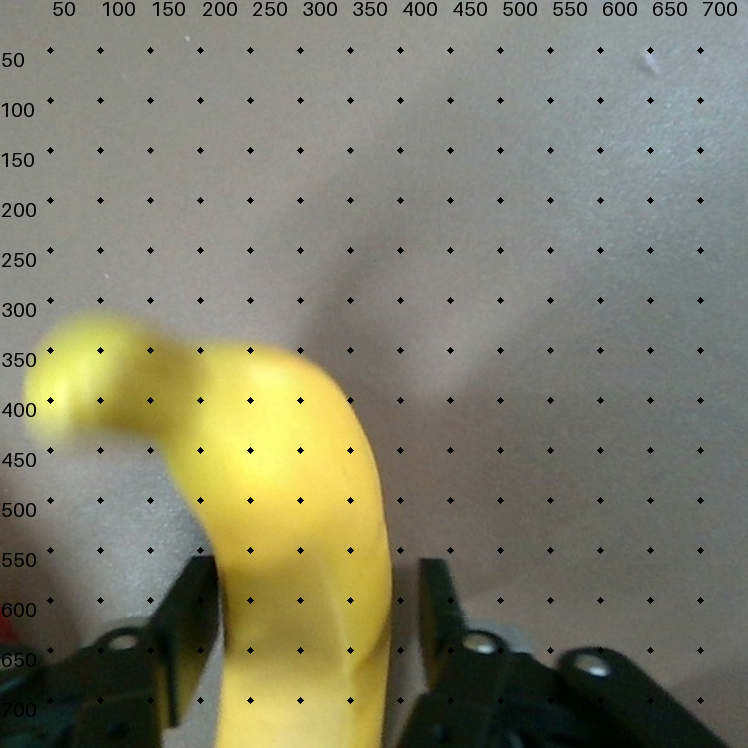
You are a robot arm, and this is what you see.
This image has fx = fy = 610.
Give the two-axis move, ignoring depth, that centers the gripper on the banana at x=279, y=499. Left: 0.007 metres / up: 0.037 metres
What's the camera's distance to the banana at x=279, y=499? 0.138 metres
